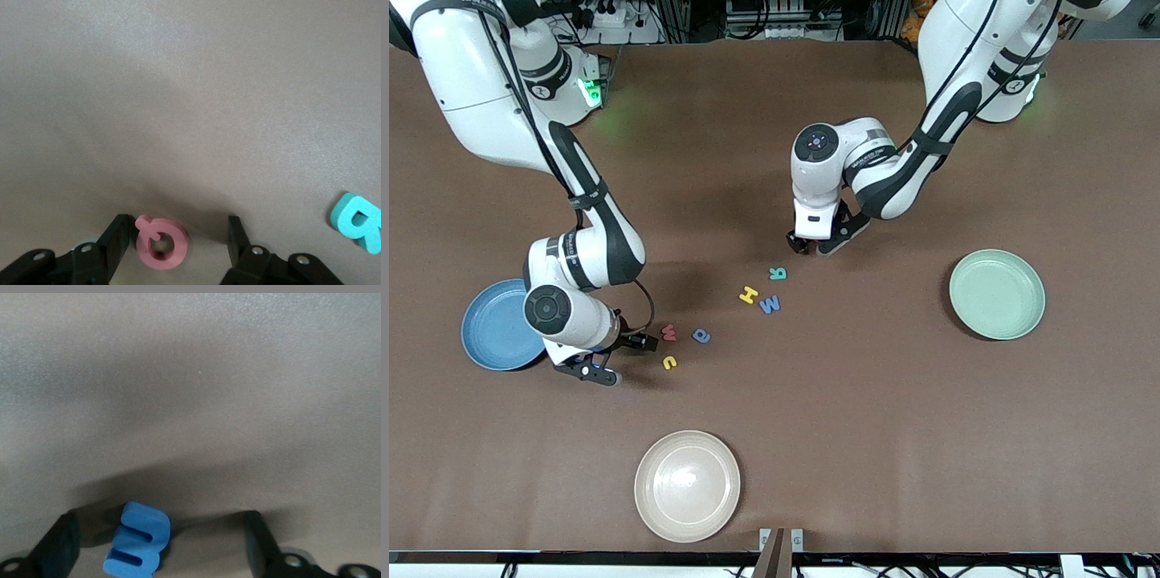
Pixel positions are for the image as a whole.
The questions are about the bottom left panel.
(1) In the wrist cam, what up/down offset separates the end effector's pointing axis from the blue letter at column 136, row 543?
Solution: You need 0.1 cm down.
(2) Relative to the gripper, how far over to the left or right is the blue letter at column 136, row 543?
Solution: Around 1.0 cm left.
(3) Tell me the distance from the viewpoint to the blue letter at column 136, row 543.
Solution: I'd estimate 14.2 cm.
